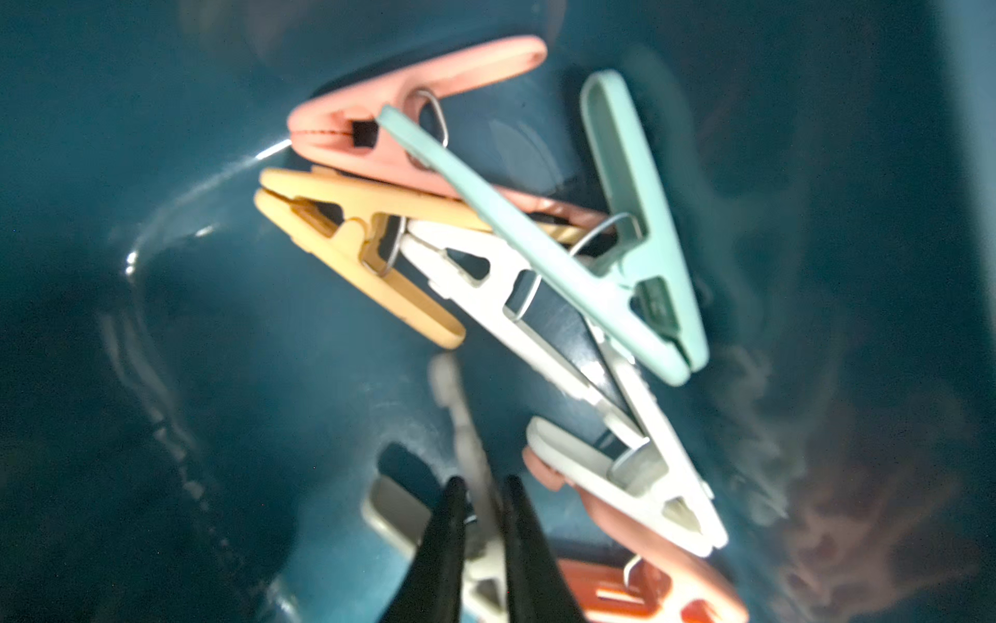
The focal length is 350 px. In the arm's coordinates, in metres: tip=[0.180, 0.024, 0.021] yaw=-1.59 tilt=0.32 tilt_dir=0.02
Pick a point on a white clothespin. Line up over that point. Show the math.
White clothespin: pixel (459, 409)
Spot straight below the gripper: (487, 500)
Offset right in the picture ≈ -0.008 m
Offset up in the picture ≈ 0.021 m
Picture right, in the arm's axes = (cos(yaw), sin(yaw)) = (cos(-1.59), sin(-1.59)) = (-0.019, -1.000)
Picture up, in the arm's axes = (-sin(yaw), cos(yaw)) = (1.000, -0.019)
Move = offset right × picture right + offset up × picture up = -0.008 × (-0.019, -1.000) + 0.021 × (1.000, -0.019) = (0.021, 0.008) m
Goal = tip + move = (0.180, 0.024) + (0.021, 0.008) = (0.201, 0.032) m
Length of the move = √(0.021² + 0.008²) = 0.022 m
Lined up already (within 0.02 m)? 0.022 ≥ 0.02, so no
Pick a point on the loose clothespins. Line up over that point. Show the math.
Loose clothespins: pixel (506, 290)
Spot straight below the gripper: (487, 500)
Offset right in the picture ≈ 0.005 m
Offset up in the picture ≈ 0.054 m
Picture right, in the arm's axes = (cos(yaw), sin(yaw)) = (cos(-1.59), sin(-1.59)) = (-0.019, -1.000)
Picture up, in the arm's axes = (-sin(yaw), cos(yaw)) = (1.000, -0.019)
Move = offset right × picture right + offset up × picture up = 0.005 × (-0.019, -1.000) + 0.054 × (1.000, -0.019) = (0.054, -0.006) m
Goal = tip + move = (0.180, 0.024) + (0.054, -0.006) = (0.234, 0.018) m
Length of the move = √(0.054² + (-0.006)²) = 0.054 m
Lined up already (within 0.02 m)? 0.054 ≥ 0.02, so no
